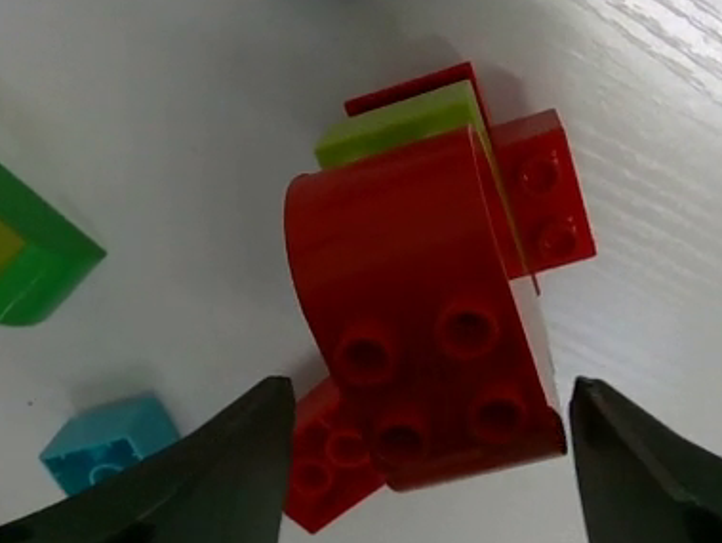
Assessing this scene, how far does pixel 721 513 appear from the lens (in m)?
0.076

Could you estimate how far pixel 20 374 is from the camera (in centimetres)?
24.8

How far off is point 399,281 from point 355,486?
12.8cm

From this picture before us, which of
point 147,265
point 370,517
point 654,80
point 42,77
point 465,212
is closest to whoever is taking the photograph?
point 465,212

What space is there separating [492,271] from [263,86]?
0.110 m

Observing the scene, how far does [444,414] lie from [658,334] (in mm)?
119

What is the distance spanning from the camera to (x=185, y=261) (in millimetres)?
223

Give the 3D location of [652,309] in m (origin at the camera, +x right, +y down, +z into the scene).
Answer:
(0.084, 0.011, 0.209)

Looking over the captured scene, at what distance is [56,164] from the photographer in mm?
215

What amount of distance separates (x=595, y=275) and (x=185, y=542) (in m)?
0.150

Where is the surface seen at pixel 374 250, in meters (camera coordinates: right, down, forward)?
(0.002, -0.003, 0.113)

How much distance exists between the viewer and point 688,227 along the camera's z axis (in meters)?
0.198

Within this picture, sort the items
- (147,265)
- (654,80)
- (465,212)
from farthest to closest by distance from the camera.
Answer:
(147,265) > (654,80) > (465,212)

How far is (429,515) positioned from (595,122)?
142 mm

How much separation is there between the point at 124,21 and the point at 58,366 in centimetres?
11.1

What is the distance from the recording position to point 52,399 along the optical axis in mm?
251

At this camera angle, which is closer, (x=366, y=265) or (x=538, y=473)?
(x=366, y=265)

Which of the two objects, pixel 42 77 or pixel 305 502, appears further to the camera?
pixel 305 502

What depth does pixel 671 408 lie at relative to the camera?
223mm

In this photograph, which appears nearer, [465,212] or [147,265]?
[465,212]

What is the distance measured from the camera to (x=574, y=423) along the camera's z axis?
0.141 metres

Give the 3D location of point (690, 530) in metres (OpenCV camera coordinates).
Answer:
(0.035, 0.028, 0.075)

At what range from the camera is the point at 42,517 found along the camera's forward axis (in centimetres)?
8.7
